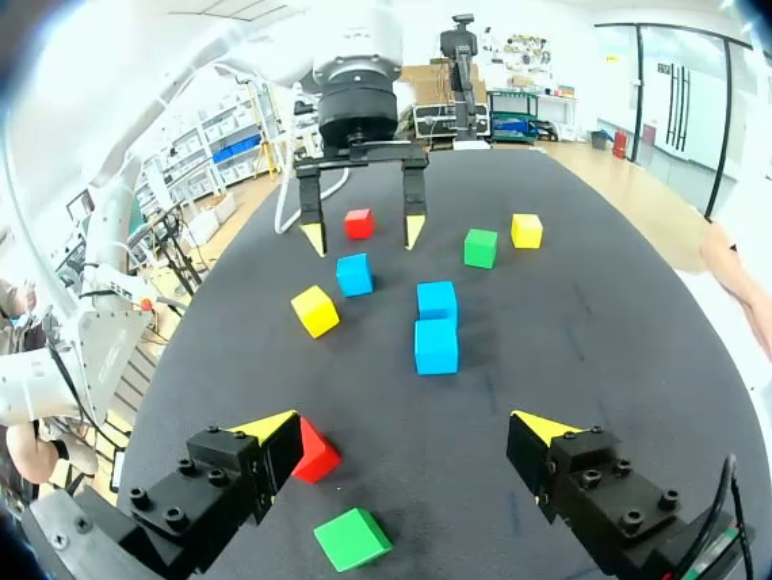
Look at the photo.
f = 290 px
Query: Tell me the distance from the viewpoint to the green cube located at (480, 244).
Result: about 28.0 centimetres
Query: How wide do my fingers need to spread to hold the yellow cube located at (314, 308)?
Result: about 3.3 centimetres
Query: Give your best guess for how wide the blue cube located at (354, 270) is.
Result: about 3.3 centimetres
